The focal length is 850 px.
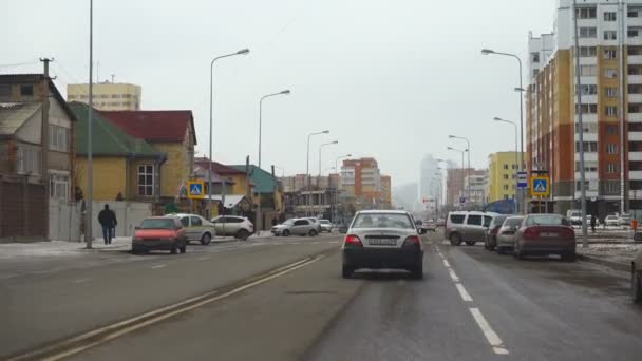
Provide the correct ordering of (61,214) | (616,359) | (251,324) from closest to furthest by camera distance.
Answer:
(616,359) → (251,324) → (61,214)

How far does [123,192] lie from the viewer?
62.6 meters

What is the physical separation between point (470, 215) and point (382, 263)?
2853 centimetres

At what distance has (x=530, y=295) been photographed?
1486cm

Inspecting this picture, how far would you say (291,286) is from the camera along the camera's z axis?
1638cm

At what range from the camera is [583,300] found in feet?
45.6

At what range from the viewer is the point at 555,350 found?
8547 mm

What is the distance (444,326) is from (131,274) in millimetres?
11936

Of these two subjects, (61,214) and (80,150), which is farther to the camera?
(80,150)

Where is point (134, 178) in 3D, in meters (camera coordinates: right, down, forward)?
(-14.03, -0.12, 63.94)

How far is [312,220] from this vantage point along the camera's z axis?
239 feet

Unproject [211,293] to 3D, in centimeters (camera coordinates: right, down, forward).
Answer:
(-192, 200, 1495)

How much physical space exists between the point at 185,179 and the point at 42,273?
1911 inches

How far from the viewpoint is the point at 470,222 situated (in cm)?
4541

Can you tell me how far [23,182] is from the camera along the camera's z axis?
4044 centimetres

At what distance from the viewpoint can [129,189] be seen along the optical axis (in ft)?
208

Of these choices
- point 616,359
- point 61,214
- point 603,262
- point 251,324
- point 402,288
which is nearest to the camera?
point 616,359

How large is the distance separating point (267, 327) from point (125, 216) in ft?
150

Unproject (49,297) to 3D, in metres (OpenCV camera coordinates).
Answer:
(-4.74, 2.03, 14.80)

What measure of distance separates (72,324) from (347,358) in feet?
14.3

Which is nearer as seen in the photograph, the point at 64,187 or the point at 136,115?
the point at 64,187

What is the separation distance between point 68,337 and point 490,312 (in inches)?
225

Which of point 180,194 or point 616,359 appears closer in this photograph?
point 616,359
